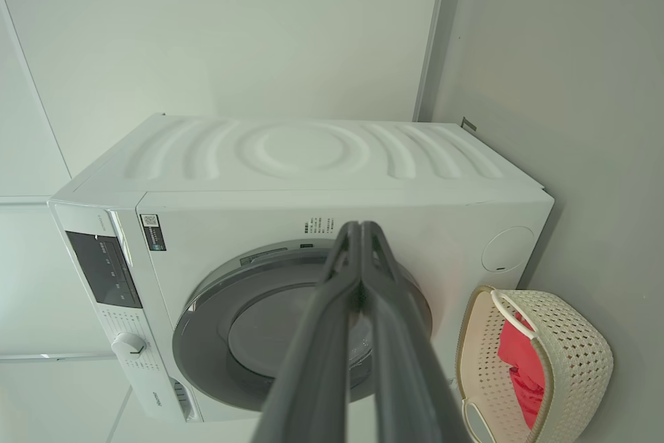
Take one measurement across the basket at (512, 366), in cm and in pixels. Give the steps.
Actual span ≈ 25.5 cm
Edges: (457, 362), (610, 375)
Apparent span = √((610 − 457)² + (375 − 362)²) = 154 px
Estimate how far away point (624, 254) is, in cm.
44.3
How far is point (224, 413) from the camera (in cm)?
70.2
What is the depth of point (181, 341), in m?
0.548
